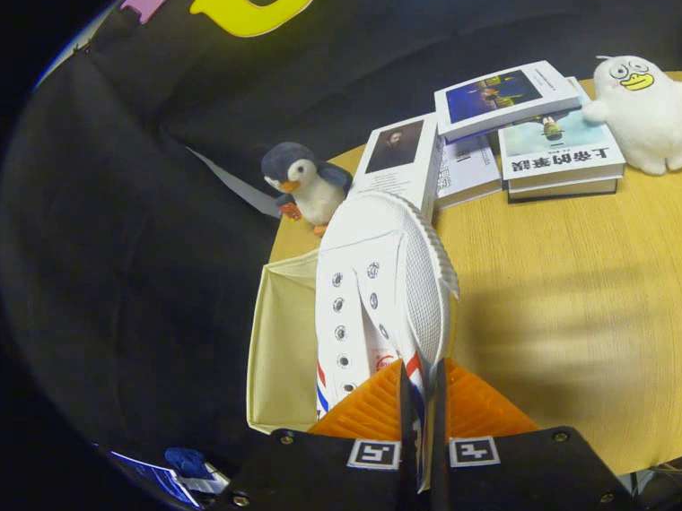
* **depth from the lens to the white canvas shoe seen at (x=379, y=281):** 6 inches
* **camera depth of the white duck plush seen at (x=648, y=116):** 7 inches
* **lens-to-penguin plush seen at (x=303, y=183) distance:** 21 inches
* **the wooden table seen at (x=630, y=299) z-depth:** 8 inches
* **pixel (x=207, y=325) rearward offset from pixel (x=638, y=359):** 31 inches
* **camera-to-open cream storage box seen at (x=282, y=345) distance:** 16 inches
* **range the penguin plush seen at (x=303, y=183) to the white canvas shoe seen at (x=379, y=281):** 17 inches
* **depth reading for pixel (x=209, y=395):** 33 inches
